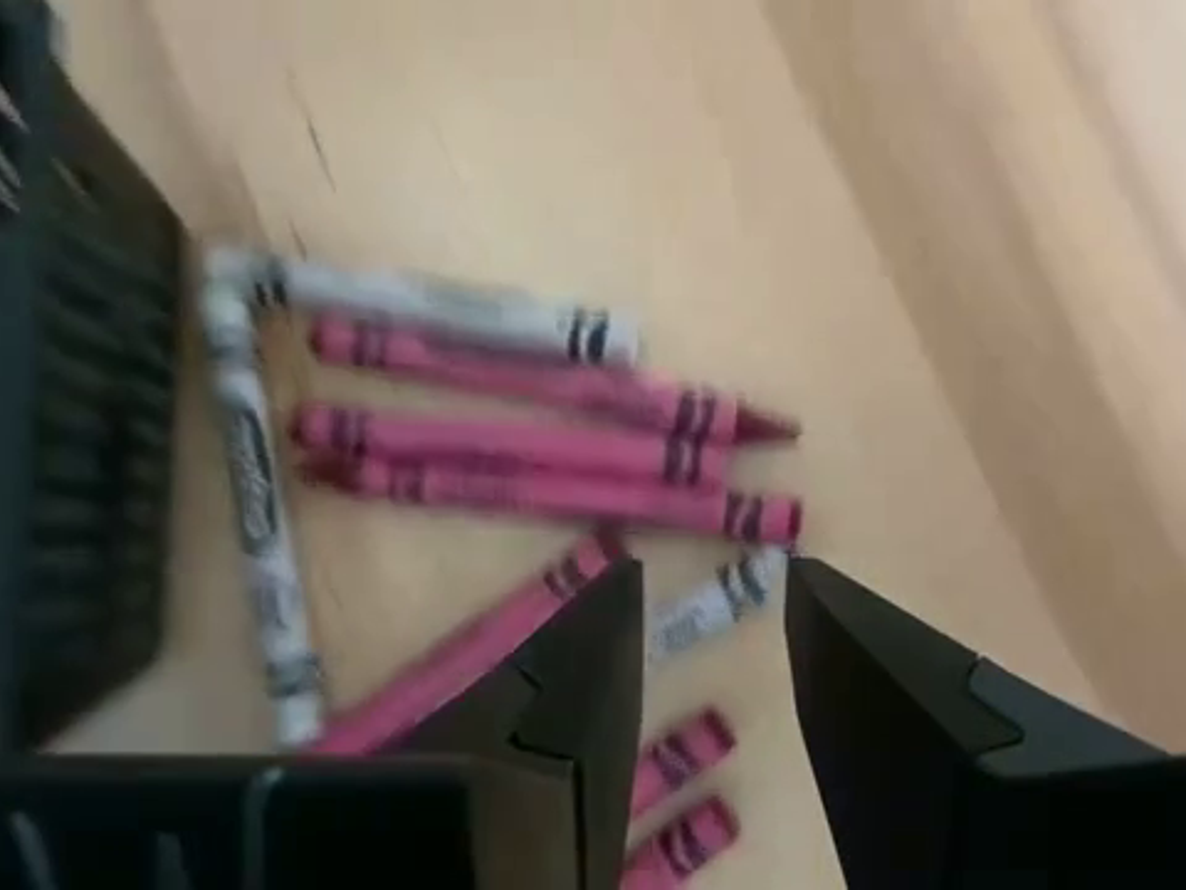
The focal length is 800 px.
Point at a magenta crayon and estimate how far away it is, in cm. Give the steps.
Pixel: (616, 394)
Edge pixels: (312, 331), (795, 433)
Apparent span = √((795 - 312)² + (433 - 331)²) = 494 px
Physical span ≈ 9.4 cm
Depth = focal length × physical span / apparent span = 800 × 9.4 / 494 = 15.2 cm
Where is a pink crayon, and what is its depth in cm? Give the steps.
Pixel: (347, 431)
Edge pixels: (292, 426), (728, 466)
Apparent span = √((728 - 292)² + (466 - 426)²) = 438 px
Physical span ≈ 8.2 cm
Depth = focal length × physical span / apparent span = 800 × 8.2 / 438 = 15.0 cm
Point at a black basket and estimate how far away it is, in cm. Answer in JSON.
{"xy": [23, 233], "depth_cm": 10.3}
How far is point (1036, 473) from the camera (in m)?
0.148
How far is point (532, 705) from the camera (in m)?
0.065
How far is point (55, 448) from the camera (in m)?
0.107
